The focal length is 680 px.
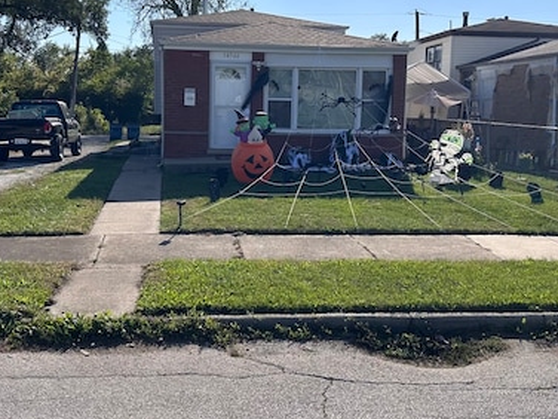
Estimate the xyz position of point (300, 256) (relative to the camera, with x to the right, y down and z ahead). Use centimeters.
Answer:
(24, 54, 793)

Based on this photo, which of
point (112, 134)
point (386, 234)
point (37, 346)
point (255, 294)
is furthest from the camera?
point (112, 134)

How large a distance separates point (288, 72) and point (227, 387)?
12372 millimetres

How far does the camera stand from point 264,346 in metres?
5.41

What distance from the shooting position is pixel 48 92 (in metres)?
40.7

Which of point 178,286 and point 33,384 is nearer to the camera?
point 33,384

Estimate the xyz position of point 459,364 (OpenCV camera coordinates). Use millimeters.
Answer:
(1341, 1153, 5212)

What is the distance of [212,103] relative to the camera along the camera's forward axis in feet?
52.4

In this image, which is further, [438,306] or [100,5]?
[100,5]

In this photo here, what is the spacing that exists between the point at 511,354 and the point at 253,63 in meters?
11.6

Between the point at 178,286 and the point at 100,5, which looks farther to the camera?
the point at 100,5

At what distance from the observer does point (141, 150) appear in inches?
906

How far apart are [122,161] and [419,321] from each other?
582 inches

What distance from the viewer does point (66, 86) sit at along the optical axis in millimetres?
41530

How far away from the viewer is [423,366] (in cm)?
516

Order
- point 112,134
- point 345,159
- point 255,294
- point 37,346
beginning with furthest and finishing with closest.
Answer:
point 112,134 → point 345,159 → point 255,294 → point 37,346

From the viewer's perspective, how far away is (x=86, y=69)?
45.7m

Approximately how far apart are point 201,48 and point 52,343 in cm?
1126

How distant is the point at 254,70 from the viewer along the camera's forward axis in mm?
15888

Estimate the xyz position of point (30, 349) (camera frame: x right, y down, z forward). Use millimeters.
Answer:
(-1899, 1070, 5183)

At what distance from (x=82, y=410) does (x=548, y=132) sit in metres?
16.9

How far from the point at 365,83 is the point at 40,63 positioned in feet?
147

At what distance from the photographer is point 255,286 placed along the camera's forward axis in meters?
6.48
